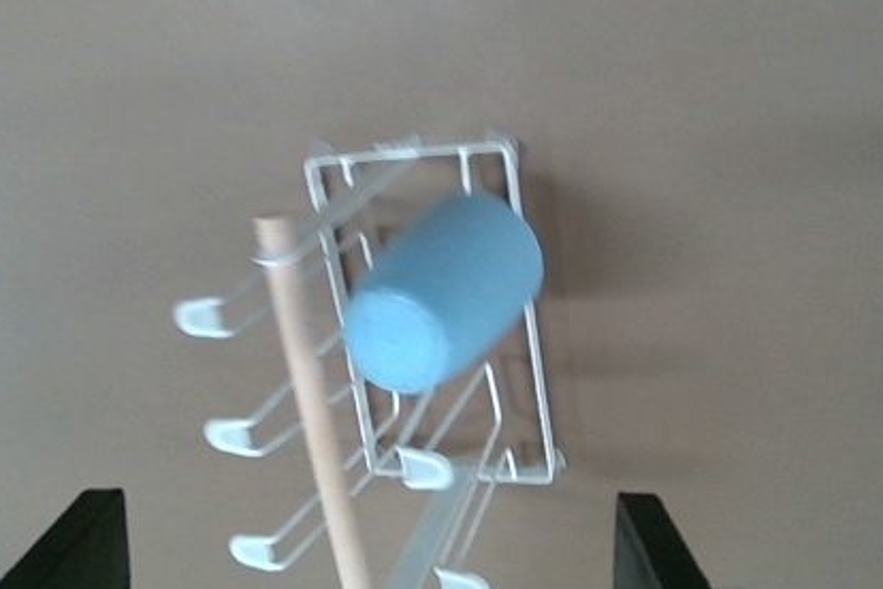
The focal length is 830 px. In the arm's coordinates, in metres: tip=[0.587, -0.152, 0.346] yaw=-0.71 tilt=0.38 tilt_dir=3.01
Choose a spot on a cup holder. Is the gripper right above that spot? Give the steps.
Cup holder: pixel (425, 468)
Where the gripper would land: (590, 170)
Gap right in the picture: about -0.054 m
Gap up in the picture: about -0.112 m
Picture right, in the arm's axes = (cos(yaw), sin(yaw)) = (cos(-0.71), sin(-0.71)) = (0.758, -0.652)
Picture up, in the arm's axes = (-sin(yaw), cos(yaw)) = (0.652, 0.758)
Move = gap right * picture right + gap up * picture up = -0.054 * (0.758, -0.652) + (-0.112) * (0.652, 0.758) = (-0.114, -0.050) m
Goal = tip + move = (0.587, -0.152) + (-0.114, -0.050) = (0.473, -0.202) m
Length of the move = sqrt((-0.114)^2 + (-0.050)^2) = 0.124 m
Lined up (within 0.02 m)? 0.124 >= 0.02, so no
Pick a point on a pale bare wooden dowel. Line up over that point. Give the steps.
Pale bare wooden dowel: pixel (316, 434)
Where the gripper would land: (590, 170)
Gap right in the picture: about -0.099 m
Gap up in the picture: about -0.090 m
Picture right, in the arm's axes = (cos(yaw), sin(yaw)) = (cos(-0.71), sin(-0.71)) = (0.758, -0.652)
Picture up, in the arm's axes = (-sin(yaw), cos(yaw)) = (0.652, 0.758)
Move = gap right * picture right + gap up * picture up = -0.099 * (0.758, -0.652) + (-0.090) * (0.652, 0.758) = (-0.134, -0.004) m
Goal = tip + move = (0.587, -0.152) + (-0.134, -0.004) = (0.453, -0.156) m
Length of the move = sqrt((-0.134)^2 + (-0.004)^2) = 0.134 m
Lined up already (within 0.02 m)? 0.134 >= 0.02, so no
